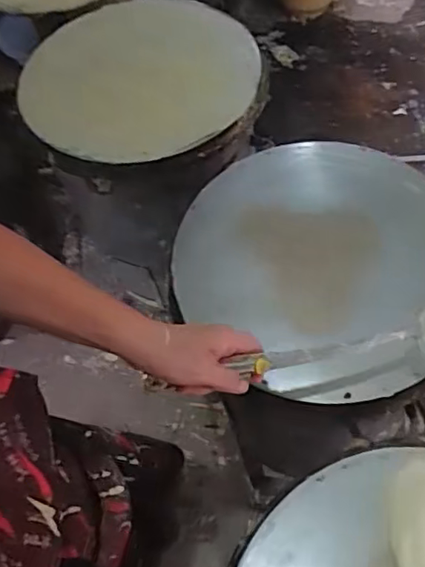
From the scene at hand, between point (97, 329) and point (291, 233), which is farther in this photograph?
point (291, 233)

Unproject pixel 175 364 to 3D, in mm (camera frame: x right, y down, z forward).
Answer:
(-31, 69, 499)

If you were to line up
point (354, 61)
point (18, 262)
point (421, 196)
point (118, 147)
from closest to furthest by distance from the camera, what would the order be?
point (18, 262) → point (421, 196) → point (118, 147) → point (354, 61)

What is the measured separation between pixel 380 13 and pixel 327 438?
209.8cm

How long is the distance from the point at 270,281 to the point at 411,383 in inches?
8.46

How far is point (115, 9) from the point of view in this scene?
3.578ft

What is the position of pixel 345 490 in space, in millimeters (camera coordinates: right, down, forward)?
(139, 215, 594)

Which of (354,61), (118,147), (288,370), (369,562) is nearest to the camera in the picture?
(369,562)

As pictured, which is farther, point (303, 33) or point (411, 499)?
point (303, 33)

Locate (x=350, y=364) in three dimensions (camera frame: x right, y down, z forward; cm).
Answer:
(16.1, 9.4, 66.1)

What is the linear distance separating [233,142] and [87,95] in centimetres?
25.1

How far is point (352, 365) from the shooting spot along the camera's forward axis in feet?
2.166

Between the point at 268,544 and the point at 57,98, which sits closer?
the point at 268,544

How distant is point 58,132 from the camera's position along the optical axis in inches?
35.88

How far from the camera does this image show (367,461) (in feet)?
1.993

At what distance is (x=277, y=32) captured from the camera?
2.267 m

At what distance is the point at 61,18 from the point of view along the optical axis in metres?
1.107

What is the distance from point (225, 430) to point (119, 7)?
3.296ft

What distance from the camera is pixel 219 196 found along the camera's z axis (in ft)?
2.689

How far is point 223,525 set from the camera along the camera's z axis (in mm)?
1361

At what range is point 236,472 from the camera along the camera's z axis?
141.3 centimetres

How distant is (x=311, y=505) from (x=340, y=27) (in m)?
2.135

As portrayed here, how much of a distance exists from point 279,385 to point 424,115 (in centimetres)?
167.1
